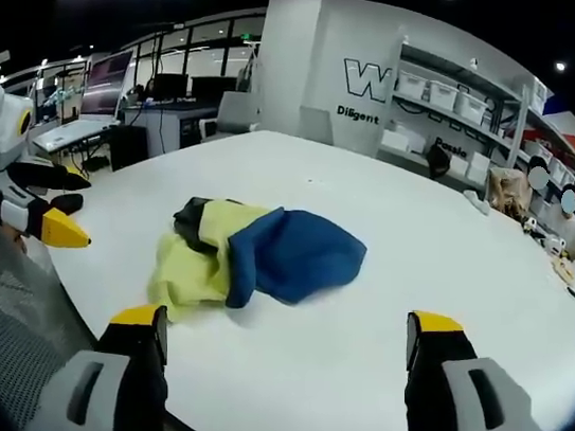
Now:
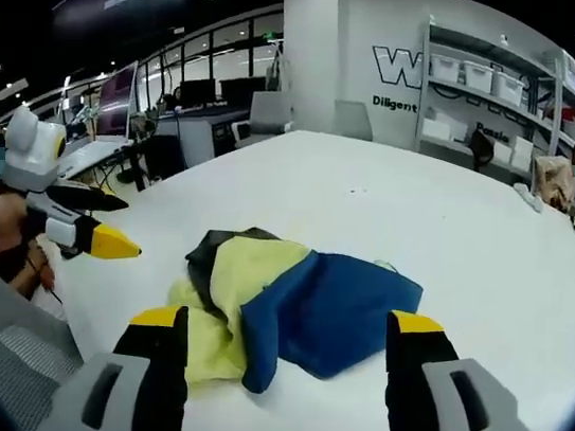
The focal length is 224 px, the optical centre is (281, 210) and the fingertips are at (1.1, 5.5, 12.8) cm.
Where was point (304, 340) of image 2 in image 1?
[273, 274]
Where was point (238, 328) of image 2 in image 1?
[225, 255]
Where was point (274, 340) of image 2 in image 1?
[253, 264]
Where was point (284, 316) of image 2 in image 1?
[257, 253]
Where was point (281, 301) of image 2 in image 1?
[257, 235]
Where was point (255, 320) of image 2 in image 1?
[240, 246]
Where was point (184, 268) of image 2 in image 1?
[171, 224]
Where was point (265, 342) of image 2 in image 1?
[246, 263]
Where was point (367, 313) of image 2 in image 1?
[322, 256]
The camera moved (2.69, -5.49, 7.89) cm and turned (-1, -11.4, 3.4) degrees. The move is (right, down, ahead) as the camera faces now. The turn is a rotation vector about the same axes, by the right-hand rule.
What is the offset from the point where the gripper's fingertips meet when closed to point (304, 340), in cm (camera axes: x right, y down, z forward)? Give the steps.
Same point in image 1: (273, 274)
Lens distortion: too large to triangulate
Depth ≈ 19.4 cm
Right of the camera ≈ 2.2 cm
Down from the camera ≈ 12.9 cm
From the fingertips = (right, down, depth) - fingertips = (2.2, 12.9, 19.4) - (1.1, 5.5, 12.8) = (1.1, 7.4, 6.6) cm
Would closing now pinch that exact spot? no
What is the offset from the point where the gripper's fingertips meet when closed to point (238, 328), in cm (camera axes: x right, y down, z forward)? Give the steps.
Same point in image 1: (225, 255)
Lens distortion: too large to triangulate
Depth ≈ 17.5 cm
Right of the camera ≈ -3.8 cm
Down from the camera ≈ 10.5 cm
From the fingertips = (right, down, depth) - fingertips = (-3.8, 10.5, 17.5) - (1.1, 5.5, 12.8) = (-4.9, 5.0, 4.7) cm
Would closing now pinch that exact spot? no
